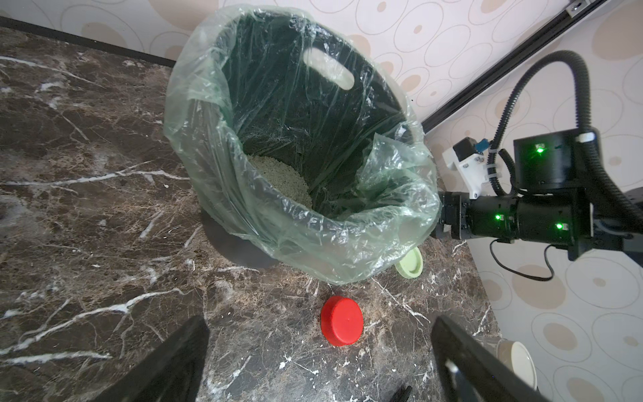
Can you estimate how wide the red lid at (342, 320) actually is? (in cm) Just the number.
7.2

Give me the range from the camera to the red lid at (342, 320). (in cm) Just the number.
36.2

